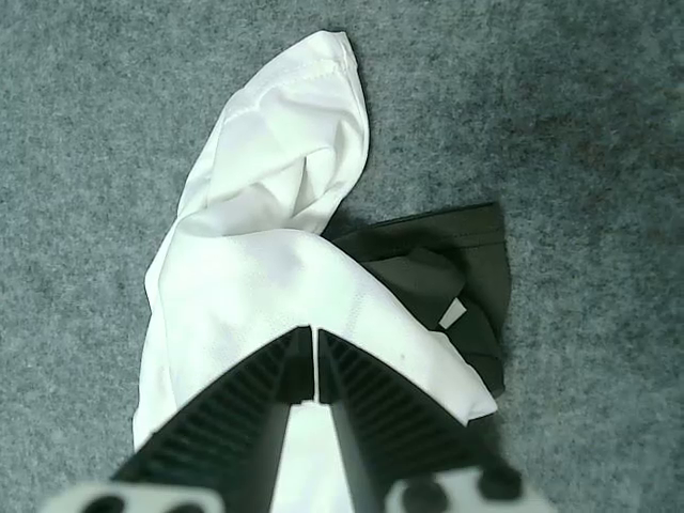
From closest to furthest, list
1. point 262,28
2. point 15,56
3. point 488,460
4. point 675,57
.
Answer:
point 488,460 → point 675,57 → point 262,28 → point 15,56

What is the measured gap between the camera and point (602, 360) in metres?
0.227

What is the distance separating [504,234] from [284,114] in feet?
0.385

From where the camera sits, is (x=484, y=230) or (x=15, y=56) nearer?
(x=484, y=230)

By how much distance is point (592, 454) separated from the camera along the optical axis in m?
0.231

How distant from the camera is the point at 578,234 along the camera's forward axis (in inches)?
8.75

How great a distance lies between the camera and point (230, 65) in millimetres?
249

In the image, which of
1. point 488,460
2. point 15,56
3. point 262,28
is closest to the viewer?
point 488,460

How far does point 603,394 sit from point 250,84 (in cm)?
22.3

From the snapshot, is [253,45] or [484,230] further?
[253,45]

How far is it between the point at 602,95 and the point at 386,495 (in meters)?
0.206

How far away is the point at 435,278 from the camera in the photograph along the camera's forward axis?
0.695ft

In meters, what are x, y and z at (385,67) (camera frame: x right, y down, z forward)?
(0.022, -0.091, 0.233)

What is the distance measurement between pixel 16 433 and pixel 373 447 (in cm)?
30.5

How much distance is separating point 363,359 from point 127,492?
0.197 feet

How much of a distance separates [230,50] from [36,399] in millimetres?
237

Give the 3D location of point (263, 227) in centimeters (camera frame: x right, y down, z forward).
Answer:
(-3.6, -1.4, 22.4)

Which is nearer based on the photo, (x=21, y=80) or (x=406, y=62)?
(x=406, y=62)

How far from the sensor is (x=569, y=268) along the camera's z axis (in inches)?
8.86

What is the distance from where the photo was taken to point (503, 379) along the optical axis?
236 millimetres

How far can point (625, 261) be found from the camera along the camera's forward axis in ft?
0.722

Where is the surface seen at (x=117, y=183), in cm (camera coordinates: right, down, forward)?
(-12.4, -4.1, 27.0)

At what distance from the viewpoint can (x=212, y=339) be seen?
0.211 metres
